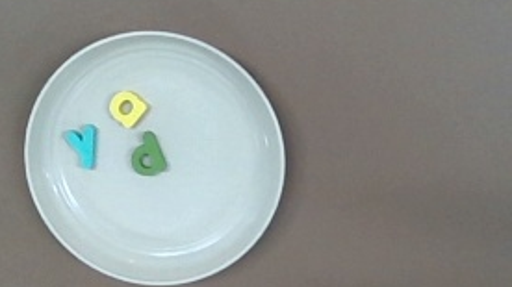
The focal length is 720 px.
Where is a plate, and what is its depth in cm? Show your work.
Position in the image: (175, 199)
Opposite edges: (25, 158), (284, 158)
Size in pixels = 284 − 25 = 259 px
Real size ≈ 19.9 cm
Depth = focal length × real size / size in pixels = 720 × 19.9 / 259 = 55.3 cm
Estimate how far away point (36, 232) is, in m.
0.593
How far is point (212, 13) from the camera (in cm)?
53.7
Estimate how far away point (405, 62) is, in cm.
53.7
